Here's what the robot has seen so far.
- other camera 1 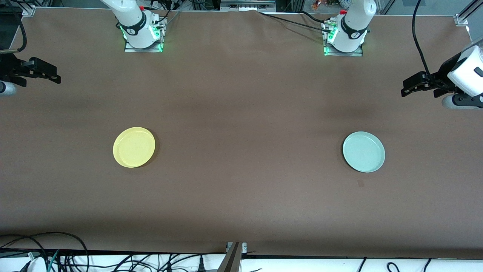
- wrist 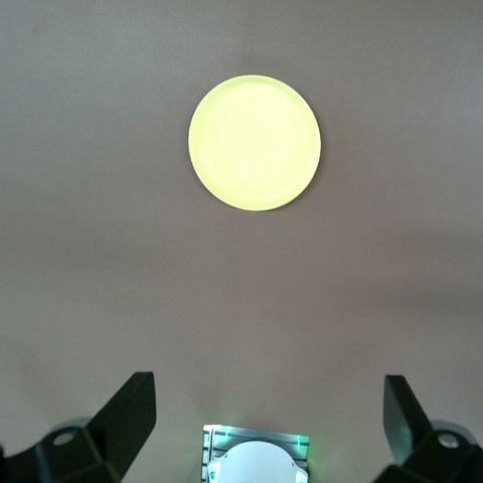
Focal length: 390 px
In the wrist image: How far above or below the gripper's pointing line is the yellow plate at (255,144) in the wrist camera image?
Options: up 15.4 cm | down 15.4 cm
up 15.4 cm
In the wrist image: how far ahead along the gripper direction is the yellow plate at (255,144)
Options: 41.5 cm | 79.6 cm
41.5 cm
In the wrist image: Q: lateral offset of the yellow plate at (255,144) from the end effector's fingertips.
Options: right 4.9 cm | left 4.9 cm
left 4.9 cm
